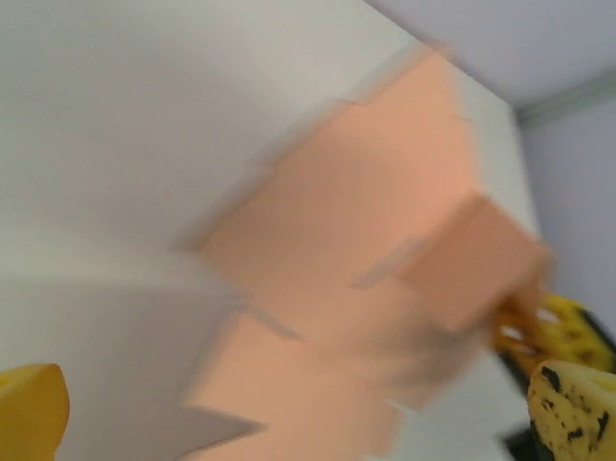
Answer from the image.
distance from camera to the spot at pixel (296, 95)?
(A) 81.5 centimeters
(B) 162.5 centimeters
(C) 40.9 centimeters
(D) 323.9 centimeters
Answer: (C)
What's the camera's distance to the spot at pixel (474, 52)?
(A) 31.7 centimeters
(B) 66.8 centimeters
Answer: (B)
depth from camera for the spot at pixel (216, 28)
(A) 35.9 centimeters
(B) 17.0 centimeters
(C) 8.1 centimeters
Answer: (A)
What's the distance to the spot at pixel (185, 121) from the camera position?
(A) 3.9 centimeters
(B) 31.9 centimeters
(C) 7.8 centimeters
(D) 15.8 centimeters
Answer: (B)
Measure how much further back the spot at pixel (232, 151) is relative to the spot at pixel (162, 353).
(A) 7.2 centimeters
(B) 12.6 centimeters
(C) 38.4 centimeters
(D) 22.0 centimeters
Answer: (A)
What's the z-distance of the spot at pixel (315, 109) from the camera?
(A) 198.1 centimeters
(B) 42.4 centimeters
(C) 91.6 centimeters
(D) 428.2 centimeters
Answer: (B)
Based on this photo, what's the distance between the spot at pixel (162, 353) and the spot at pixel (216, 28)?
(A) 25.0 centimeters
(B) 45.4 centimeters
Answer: (A)
